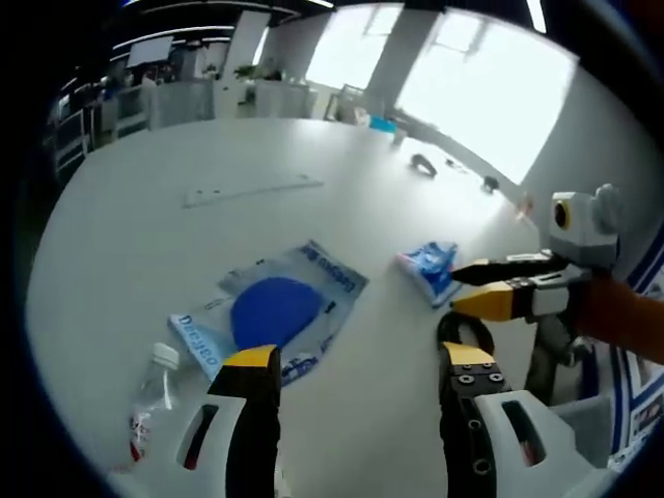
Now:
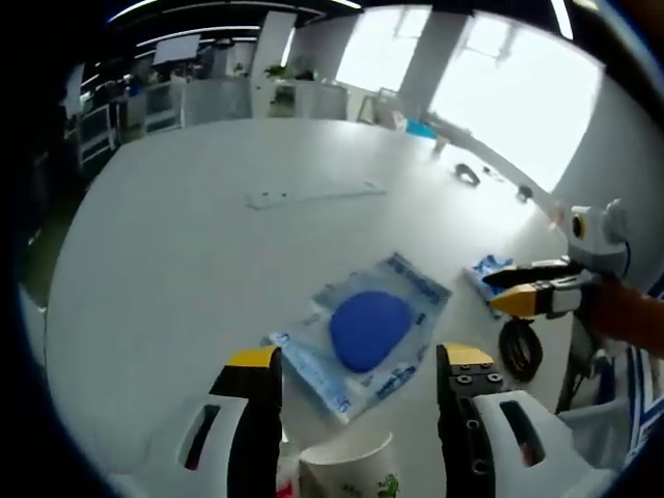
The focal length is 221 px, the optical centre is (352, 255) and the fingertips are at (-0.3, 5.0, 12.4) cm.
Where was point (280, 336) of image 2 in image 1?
[182, 318]
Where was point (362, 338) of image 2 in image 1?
[262, 324]
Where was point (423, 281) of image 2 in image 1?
[337, 268]
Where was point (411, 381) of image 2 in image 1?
[312, 372]
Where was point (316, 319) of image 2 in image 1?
[218, 303]
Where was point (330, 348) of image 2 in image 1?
[229, 332]
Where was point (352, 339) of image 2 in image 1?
[251, 325]
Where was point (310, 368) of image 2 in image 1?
[205, 349]
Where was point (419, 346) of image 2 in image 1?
[325, 335]
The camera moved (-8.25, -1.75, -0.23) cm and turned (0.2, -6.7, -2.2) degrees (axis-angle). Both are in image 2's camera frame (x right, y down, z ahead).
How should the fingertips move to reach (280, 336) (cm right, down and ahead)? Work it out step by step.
Same point in image 1: (182, 318)
Lens distortion: too large to triangulate
Depth by eye ≈ 18.2 cm
Right of the camera ≈ -6.5 cm
Down from the camera ≈ 7.3 cm
From the fingertips = (right, down, depth) - fingertips = (-6.5, 7.3, 18.2) - (-0.3, 5.0, 12.4) = (-6.2, 2.3, 5.8) cm
Would the fingertips close on that exact spot? no
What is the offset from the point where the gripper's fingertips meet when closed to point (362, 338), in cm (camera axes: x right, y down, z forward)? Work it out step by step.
Same point in image 1: (262, 324)
Lens distortion: too large to triangulate
Depth by eye ≈ 21.4 cm
Right of the camera ≈ 1.0 cm
Down from the camera ≈ 8.5 cm
From the fingertips = (right, down, depth) - fingertips = (1.0, 8.5, 21.4) - (-0.3, 5.0, 12.4) = (1.3, 3.5, 9.0) cm
Would the fingertips close on that exact spot? no
